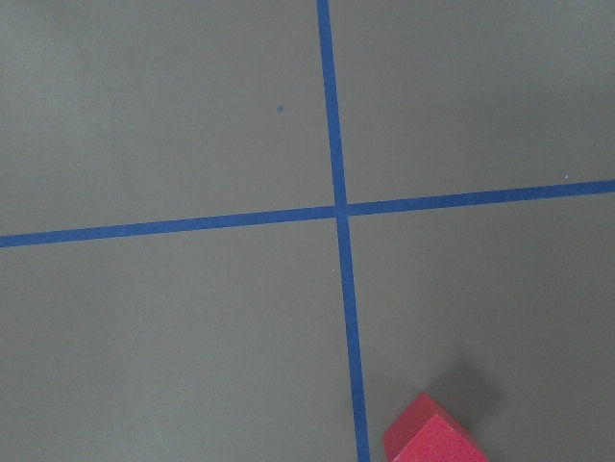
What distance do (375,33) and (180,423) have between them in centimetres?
36.5

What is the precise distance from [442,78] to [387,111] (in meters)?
0.051

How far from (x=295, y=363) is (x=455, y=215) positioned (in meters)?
0.179

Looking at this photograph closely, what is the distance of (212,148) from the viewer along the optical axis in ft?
1.242

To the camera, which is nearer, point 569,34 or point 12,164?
point 569,34

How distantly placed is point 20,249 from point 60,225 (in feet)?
0.137

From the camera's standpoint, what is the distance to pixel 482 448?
35.7 centimetres

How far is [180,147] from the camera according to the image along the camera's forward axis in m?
0.381

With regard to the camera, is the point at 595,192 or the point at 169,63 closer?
the point at 595,192

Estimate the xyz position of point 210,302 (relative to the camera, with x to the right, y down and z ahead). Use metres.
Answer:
(-0.082, 0.059, 0.376)

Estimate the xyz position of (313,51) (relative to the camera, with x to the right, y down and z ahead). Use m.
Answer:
(0.005, -0.152, 0.373)

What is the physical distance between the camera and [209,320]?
0.376m

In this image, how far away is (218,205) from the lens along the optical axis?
1.239 feet

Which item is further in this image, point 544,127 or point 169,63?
point 169,63

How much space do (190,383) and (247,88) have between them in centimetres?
25.4

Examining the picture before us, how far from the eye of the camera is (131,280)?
382mm

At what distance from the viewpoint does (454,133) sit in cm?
36.3

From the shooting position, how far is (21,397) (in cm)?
38.8

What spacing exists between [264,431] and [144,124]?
0.279 metres

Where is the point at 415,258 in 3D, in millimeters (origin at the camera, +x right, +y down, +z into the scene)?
(88, 21, 364)

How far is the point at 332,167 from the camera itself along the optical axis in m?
0.371
